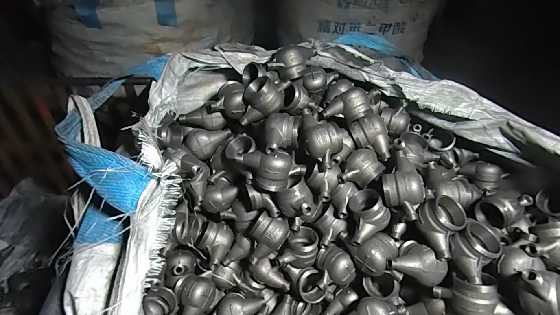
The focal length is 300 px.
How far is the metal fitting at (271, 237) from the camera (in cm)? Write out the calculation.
Opposite edges: (282, 218), (251, 263)
True size ≈ 13.9 cm
Size in the image = √((282 - 251)² + (263 - 218)²) = 55 px
Depth = focal length · true size / size in the image = 300 · 13.9 / 55 = 75.8 cm
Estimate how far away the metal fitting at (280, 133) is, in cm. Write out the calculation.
Opposite edges: (274, 113), (274, 152)
True size ≈ 9.1 cm
Size in the image = 152 - 113 = 39 px
Depth = focal length · true size / size in the image = 300 · 9.1 / 39 = 70.0 cm
